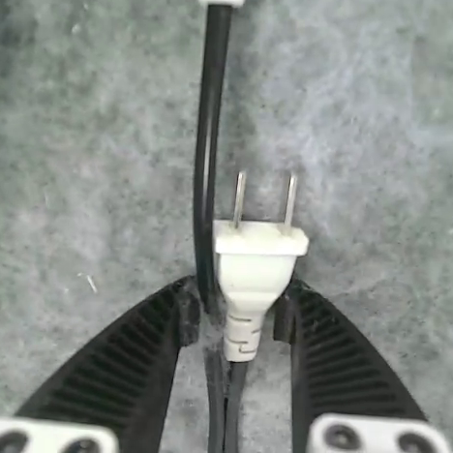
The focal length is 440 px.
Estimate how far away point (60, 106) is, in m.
0.100
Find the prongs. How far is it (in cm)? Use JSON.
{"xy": [290, 198], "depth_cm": 11.0}
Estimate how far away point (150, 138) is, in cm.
10.3
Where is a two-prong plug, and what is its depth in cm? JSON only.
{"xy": [256, 260], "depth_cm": 10.3}
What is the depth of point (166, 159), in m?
0.105
